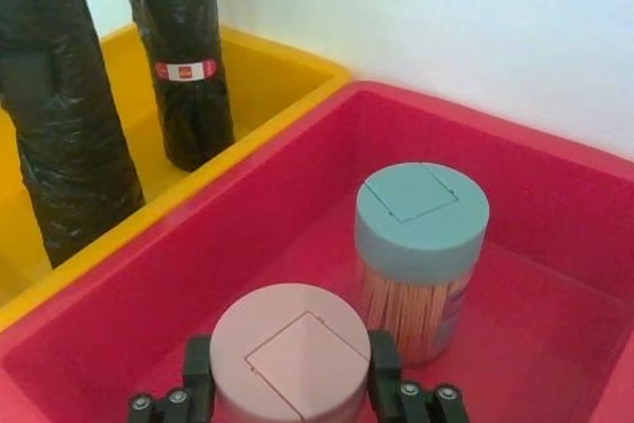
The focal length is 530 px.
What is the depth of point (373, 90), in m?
0.28
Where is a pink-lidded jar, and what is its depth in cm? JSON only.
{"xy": [290, 344], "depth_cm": 15.5}
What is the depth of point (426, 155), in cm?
27.6
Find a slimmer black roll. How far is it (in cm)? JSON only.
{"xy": [14, 3], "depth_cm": 18.8}
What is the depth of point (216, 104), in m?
0.32
